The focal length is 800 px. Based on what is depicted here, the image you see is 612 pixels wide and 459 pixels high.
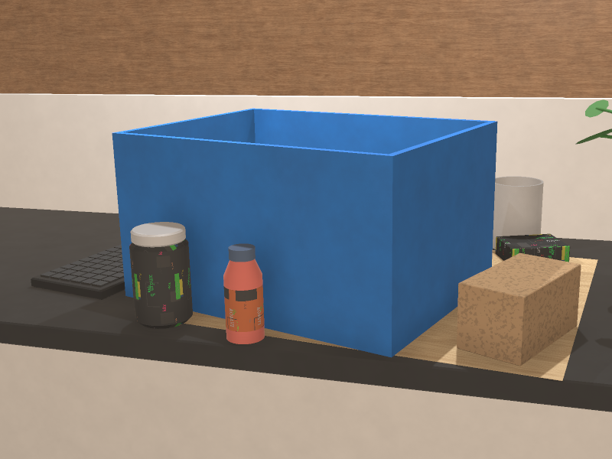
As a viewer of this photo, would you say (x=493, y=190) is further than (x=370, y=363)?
Yes

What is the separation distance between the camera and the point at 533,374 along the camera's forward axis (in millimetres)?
820

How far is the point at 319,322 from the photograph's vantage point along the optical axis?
35.88 inches

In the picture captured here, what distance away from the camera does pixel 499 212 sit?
1.235 metres

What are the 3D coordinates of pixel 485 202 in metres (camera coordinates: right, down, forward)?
(0.235, -0.036, 1.053)

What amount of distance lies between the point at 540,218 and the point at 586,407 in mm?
484

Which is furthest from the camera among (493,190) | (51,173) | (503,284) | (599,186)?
(51,173)

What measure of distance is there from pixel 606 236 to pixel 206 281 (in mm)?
793

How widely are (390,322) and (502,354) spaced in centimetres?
12.2

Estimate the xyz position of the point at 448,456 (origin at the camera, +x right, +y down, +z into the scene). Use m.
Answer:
(0.290, 0.461, 1.633)

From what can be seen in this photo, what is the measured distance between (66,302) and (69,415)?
93.2 cm

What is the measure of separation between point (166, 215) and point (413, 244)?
0.320m

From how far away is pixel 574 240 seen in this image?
129.5 cm

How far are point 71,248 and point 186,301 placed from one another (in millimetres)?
425

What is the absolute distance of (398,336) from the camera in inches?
34.56

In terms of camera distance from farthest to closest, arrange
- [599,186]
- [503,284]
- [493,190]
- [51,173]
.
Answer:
[51,173] > [599,186] > [493,190] > [503,284]

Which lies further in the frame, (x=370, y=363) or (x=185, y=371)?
(x=185, y=371)

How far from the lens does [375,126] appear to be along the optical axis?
45.07 inches

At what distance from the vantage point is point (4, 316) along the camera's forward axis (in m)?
1.017

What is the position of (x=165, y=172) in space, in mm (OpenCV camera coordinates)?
(-173, -70, 989)

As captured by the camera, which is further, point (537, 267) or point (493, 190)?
point (493, 190)

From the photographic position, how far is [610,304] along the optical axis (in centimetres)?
101.2

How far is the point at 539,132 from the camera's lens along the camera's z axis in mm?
1421
